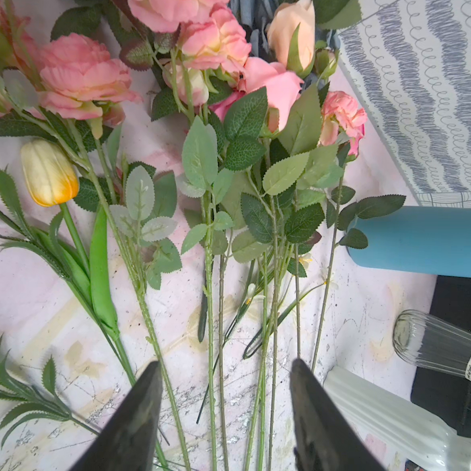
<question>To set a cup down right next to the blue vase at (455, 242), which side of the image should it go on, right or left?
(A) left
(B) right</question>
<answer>B</answer>
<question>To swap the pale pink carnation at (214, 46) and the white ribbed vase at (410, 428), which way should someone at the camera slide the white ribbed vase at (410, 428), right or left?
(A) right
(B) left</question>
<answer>B</answer>
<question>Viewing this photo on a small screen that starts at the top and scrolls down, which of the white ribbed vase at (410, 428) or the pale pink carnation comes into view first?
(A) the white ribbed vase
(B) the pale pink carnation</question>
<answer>B</answer>
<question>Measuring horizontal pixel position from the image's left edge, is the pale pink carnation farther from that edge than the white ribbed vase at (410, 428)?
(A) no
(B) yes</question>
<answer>A</answer>
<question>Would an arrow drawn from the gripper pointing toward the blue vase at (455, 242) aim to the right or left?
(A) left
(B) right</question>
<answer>B</answer>
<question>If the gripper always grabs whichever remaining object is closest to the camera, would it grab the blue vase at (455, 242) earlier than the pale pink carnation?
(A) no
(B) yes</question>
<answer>A</answer>
